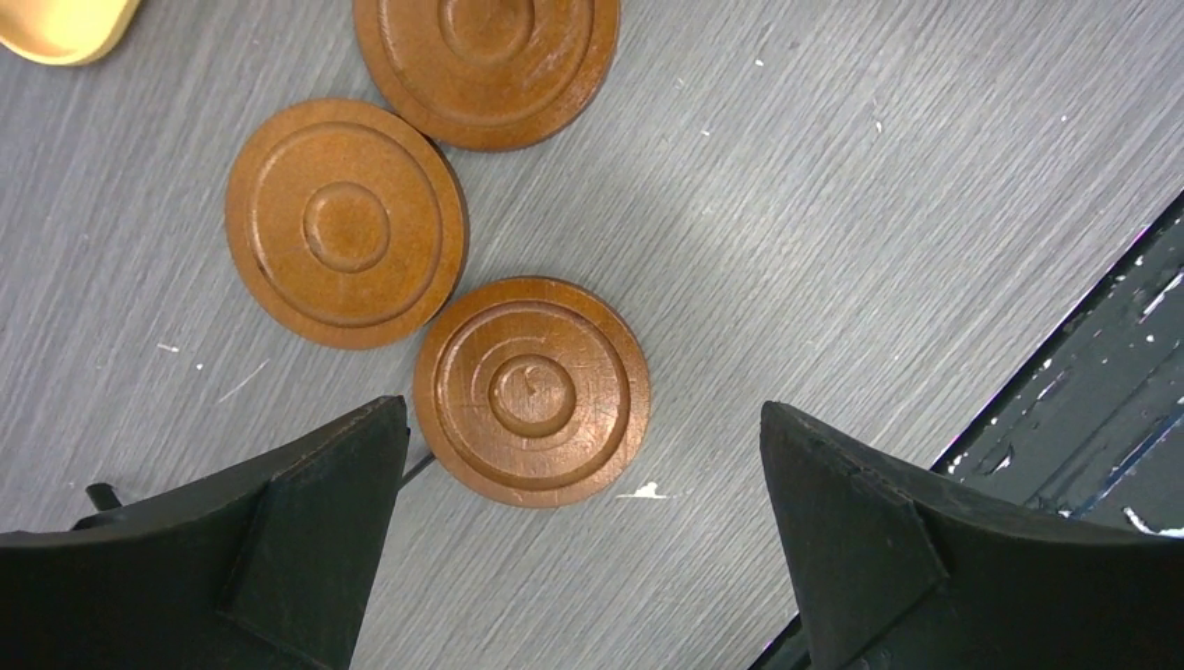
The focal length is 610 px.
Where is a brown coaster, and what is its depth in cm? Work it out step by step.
Location: (346, 229)
Edge pixels: (254, 133), (435, 313)
Size in the image = sqrt((435 - 254)^2 + (313 - 133)^2) = 255 px
Actual size ≈ 11.0 cm
Distance = focal length * actual size / size in the image = 610 * 11.0 / 255 = 26.3 cm
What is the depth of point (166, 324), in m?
0.294
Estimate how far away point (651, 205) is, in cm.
26.4
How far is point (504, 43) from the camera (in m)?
0.247
